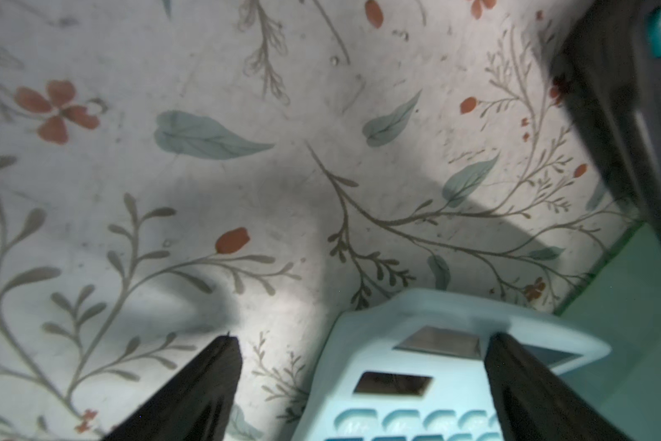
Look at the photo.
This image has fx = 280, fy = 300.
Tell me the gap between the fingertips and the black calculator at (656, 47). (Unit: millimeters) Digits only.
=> 148
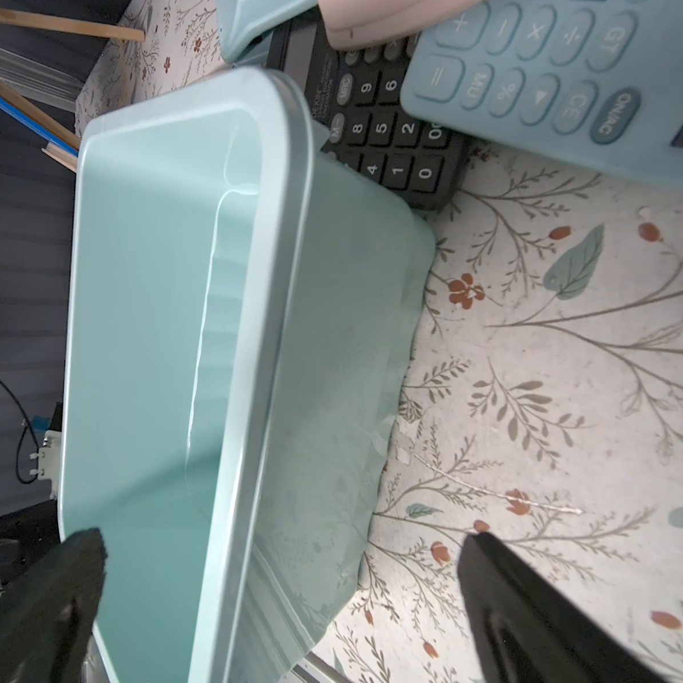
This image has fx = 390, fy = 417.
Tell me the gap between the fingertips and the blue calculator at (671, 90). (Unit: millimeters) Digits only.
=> 192
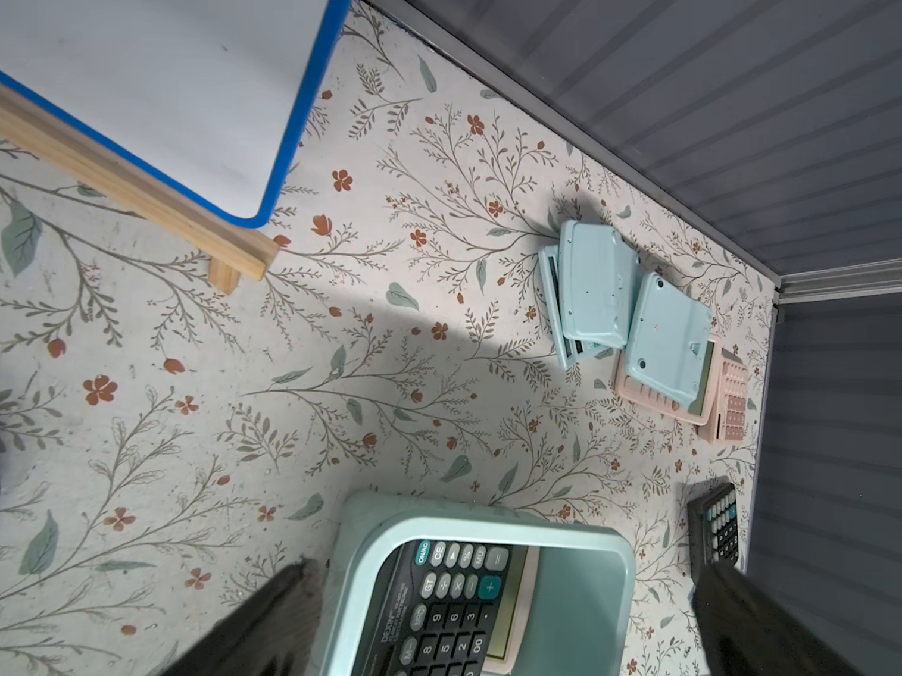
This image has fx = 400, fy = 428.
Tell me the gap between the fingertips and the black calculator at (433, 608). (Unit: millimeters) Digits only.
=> 243
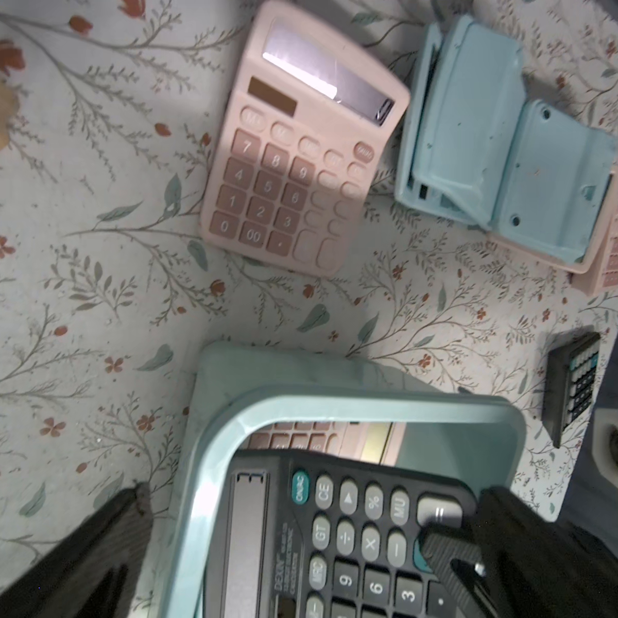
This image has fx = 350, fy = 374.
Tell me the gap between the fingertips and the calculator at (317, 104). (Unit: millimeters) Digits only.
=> 231
